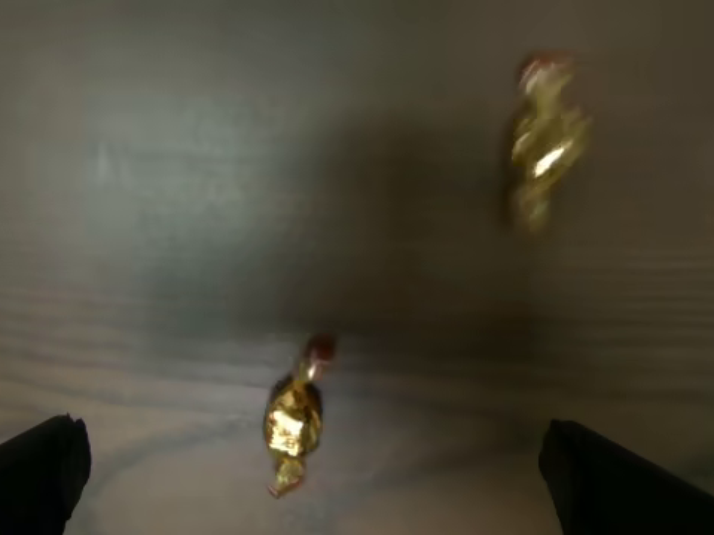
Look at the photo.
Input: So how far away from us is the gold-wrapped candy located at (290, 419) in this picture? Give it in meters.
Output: The gold-wrapped candy located at (290, 419) sits about 0.169 meters away.
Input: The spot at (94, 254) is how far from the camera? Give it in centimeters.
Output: 16.4 centimeters.
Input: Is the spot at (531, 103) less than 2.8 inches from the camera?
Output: No
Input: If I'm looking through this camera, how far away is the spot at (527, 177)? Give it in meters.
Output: 0.167 meters, roughly.
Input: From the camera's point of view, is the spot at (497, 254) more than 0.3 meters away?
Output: No
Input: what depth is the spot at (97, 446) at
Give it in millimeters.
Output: Looks like 176 millimeters.
